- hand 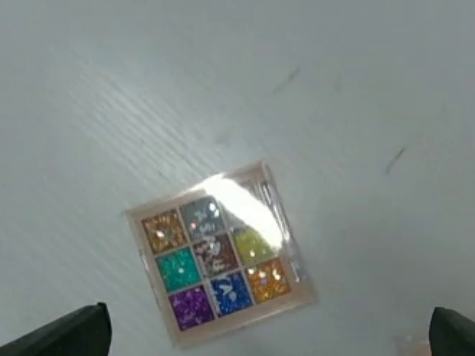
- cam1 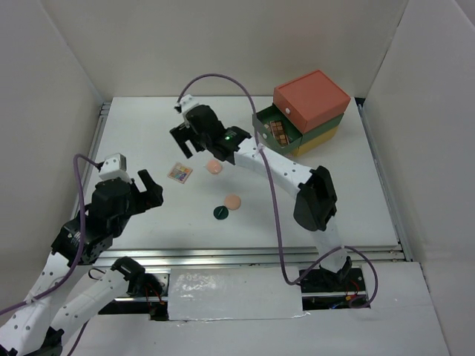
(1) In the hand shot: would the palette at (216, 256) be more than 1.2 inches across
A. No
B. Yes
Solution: B
